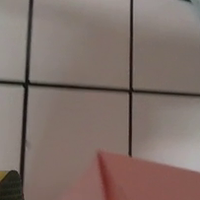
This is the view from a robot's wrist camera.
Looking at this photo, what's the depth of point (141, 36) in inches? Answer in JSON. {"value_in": 14.2}
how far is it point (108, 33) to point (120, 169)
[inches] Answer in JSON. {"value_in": 6.4}
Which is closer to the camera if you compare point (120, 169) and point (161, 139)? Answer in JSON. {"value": "point (120, 169)"}
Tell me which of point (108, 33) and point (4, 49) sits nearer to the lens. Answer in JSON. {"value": "point (4, 49)"}
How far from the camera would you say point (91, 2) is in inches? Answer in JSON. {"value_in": 13.0}
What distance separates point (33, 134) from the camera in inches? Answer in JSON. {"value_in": 11.8}
